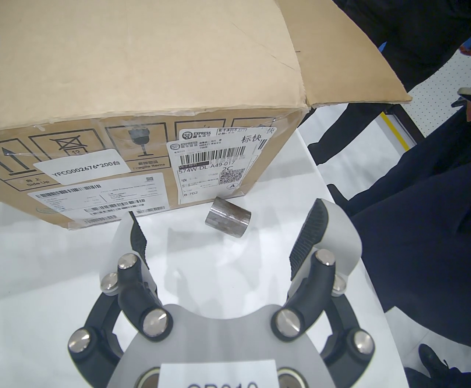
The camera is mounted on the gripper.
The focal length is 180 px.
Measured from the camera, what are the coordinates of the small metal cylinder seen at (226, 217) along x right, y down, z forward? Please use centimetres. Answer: [-0.7, 3.0, 20.9]
